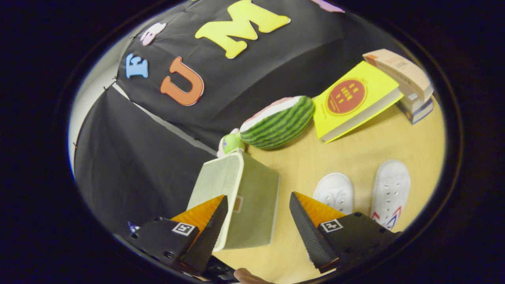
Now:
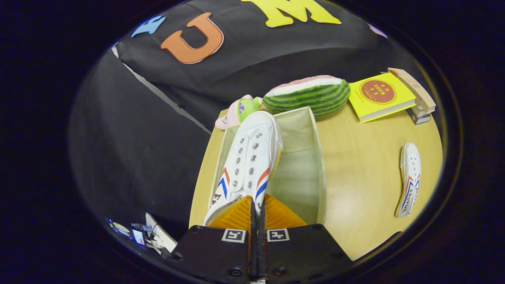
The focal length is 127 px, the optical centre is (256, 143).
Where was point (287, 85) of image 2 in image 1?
[250, 120]
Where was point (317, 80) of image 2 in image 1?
[268, 109]
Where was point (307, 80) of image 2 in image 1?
[263, 111]
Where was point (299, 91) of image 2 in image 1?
[252, 127]
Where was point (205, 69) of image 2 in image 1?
[201, 109]
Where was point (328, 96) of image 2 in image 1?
[277, 125]
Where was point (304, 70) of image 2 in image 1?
[278, 93]
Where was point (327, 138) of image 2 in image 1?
[291, 163]
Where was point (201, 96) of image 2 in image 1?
[208, 130]
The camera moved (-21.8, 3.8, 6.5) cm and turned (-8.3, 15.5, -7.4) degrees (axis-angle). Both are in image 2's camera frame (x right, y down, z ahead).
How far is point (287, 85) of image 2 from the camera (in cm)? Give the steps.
In image 1: (250, 120)
Lens distortion: too large to triangulate
Estimated depth ≈ 32.8 cm
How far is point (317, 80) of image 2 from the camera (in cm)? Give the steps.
In image 1: (268, 109)
Lens distortion: too large to triangulate
Estimated depth ≈ 28.3 cm
